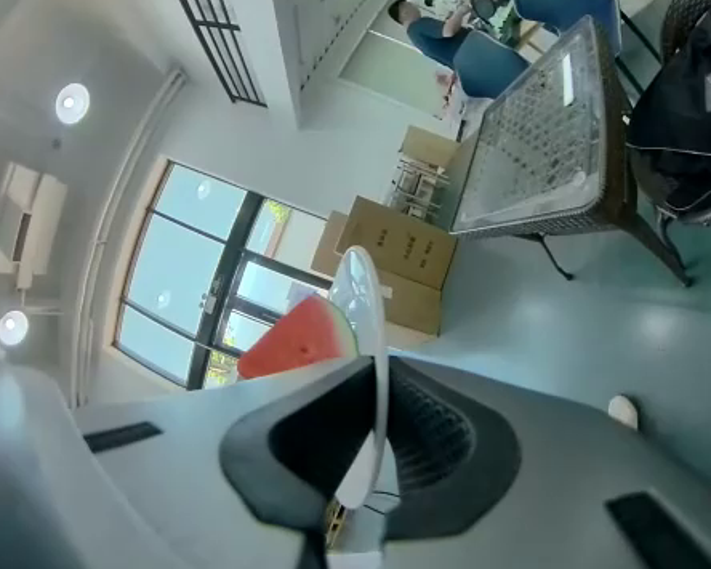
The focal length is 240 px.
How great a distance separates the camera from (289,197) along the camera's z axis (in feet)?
11.272

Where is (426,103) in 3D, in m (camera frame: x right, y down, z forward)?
(1.182, -3.099, 3.316)

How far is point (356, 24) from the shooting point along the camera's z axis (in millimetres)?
3039

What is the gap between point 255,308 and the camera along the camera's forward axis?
3415 mm

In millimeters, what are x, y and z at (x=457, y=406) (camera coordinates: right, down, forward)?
(30, 38, 68)

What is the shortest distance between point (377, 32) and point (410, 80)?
125.3 centimetres

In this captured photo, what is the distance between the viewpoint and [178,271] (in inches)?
128.91

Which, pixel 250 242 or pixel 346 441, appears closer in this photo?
pixel 346 441

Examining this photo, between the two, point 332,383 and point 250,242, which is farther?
point 250,242

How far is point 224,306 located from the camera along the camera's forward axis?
3376 mm

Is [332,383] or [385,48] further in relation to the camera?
[385,48]

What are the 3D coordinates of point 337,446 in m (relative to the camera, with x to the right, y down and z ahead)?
(-0.008, 0.063, 0.089)

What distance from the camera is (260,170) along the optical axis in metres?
3.345

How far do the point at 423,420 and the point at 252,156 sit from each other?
4.140m

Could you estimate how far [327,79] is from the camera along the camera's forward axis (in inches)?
127.44

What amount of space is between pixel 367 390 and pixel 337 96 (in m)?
4.506

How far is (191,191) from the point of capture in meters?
3.229

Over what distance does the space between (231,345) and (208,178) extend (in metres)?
2.508

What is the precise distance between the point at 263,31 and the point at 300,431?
11.818 feet

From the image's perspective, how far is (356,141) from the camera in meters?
3.435

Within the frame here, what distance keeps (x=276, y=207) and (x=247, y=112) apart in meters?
1.721
